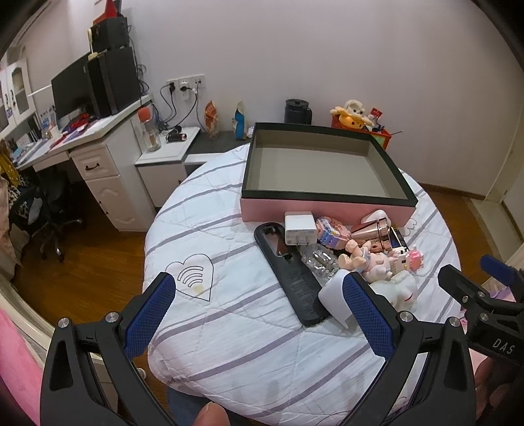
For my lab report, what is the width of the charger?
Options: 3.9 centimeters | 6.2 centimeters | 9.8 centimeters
3.9 centimeters
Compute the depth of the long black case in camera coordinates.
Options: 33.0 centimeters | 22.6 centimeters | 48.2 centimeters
22.6 centimeters
